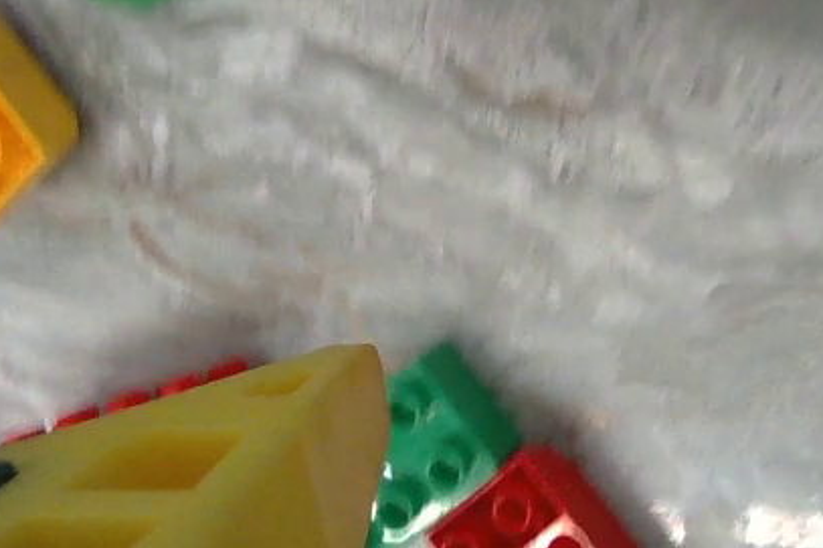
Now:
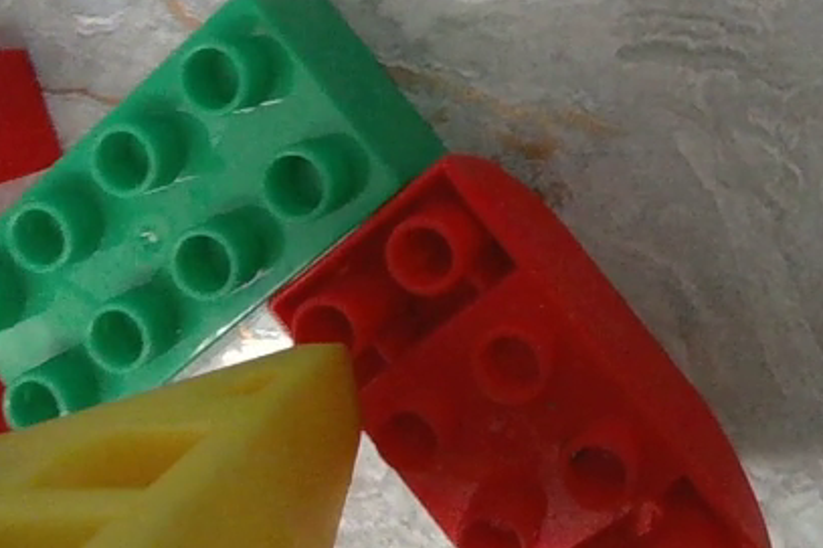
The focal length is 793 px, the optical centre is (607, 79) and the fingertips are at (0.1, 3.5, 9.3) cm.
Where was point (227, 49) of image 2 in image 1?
[408, 397]
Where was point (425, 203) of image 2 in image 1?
[511, 482]
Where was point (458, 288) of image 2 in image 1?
[528, 531]
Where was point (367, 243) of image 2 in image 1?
[480, 504]
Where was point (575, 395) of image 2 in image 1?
out of view
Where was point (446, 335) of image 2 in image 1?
out of view
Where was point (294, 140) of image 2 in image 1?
[439, 441]
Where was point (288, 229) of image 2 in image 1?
[436, 494]
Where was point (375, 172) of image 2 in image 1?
[481, 455]
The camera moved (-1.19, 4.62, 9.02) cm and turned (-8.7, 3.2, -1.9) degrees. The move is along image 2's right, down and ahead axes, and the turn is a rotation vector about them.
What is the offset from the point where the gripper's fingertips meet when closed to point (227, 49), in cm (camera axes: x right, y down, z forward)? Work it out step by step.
Same point in image 1: (408, 397)
Lens distortion: small
Corrected for the turn = (408, 397) rotated by (8.7, -3.2, 1.9) degrees = (362, 261)
Shift in y = 261 - 49 = 212 px
Pixels from centre = 261 - 79 = 182 px
Depth = (focal length × move down - pixels from centre × move ahead) / shift = (793 × 4.62 - 182 × 9.02) / 212 = (3663.66 - 1641.64) / 212 = 2022.02 / 212 = 9.5 cm
Right of the camera = (x - centre x) × depth / focal length = (227 - 607) × 9.5 / 793 = -4.6 cm
Down from the camera = (y - centre y) × depth / focal length = (49 - 79) × 9.5 / 793 = -0.4 cm
From the fingertips = (right, down, depth) - fingertips = (-4.6, -0.4, 9.5) - (0.1, 3.5, 9.3) = (-4.7, -3.9, 0.2) cm
Between the fingers? no
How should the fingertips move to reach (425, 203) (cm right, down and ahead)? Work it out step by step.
Same point in image 1: (511, 482)
Lens distortion: small
Corrected for the turn = (511, 482) rotated by (8.7, -3.2, 1.9) degrees = (462, 339)
Shift in y = 339 - 203 = 136 px
Pixels from centre = 339 - 79 = 260 px
Depth = (focal length × move down - pixels from centre × move ahead) / shift = (793 × 4.62 - 260 × 9.02) / 136 = (3663.66 - 2345.2) / 136 = 1318.46 / 136 = 9.7 cm
Right of the camera = (x - centre x) × depth / focal length = (425 - 607) × 9.7 / 793 = -2.2 cm
Down from the camera = (y - centre y) × depth / focal length = (203 - 79) × 9.7 / 793 = 1.5 cm
From the fingertips = (right, down, depth) - fingertips = (-2.2, 1.5, 9.7) - (0.1, 3.5, 9.3) = (-2.3, -2.0, 0.4) cm
Between the fingers? maybe
